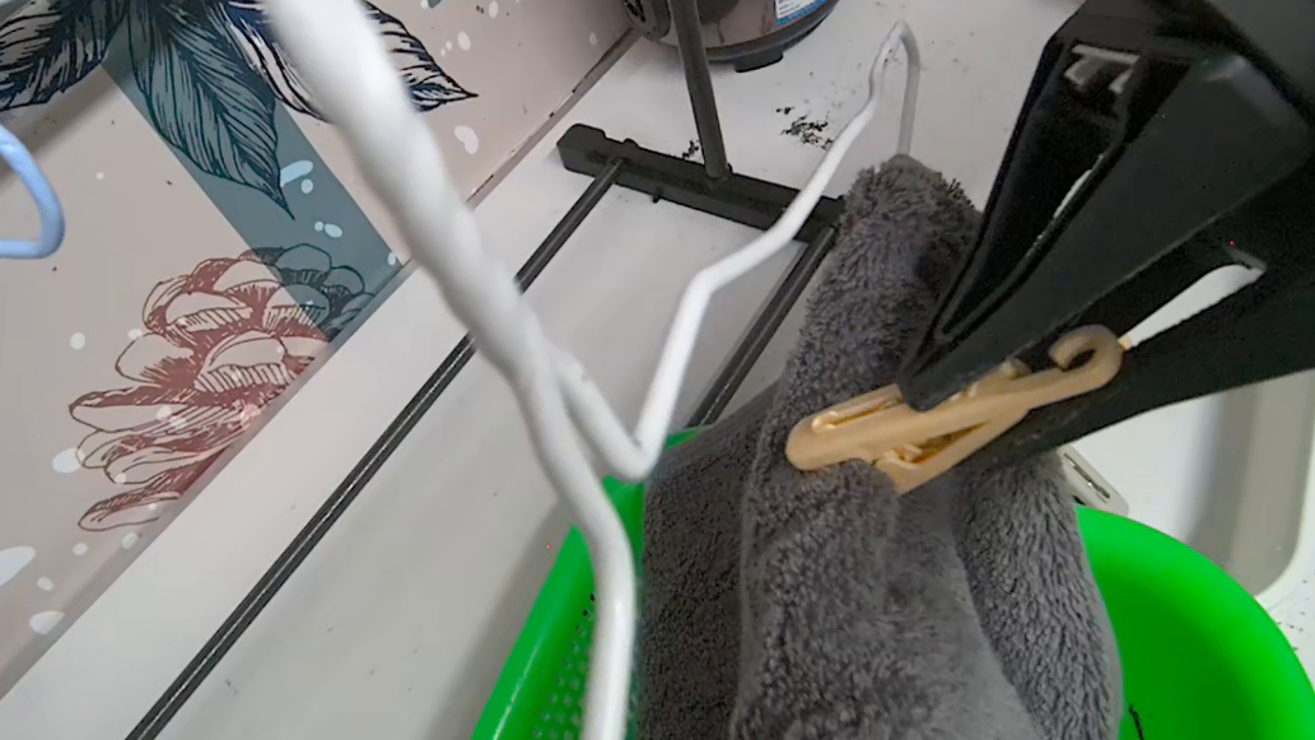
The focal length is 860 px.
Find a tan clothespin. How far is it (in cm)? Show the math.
Pixel: (927, 427)
Edges: (803, 470), (1122, 364)
Size in pixels = sqrt((1122 - 803)^2 + (470 - 364)^2) = 336 px
Physical size: about 6.9 cm
Distance = focal length * physical size / size in pixels = 860 * 6.9 / 336 = 17.7 cm
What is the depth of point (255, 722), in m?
0.506
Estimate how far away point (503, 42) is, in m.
0.757
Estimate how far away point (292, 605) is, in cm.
54.6
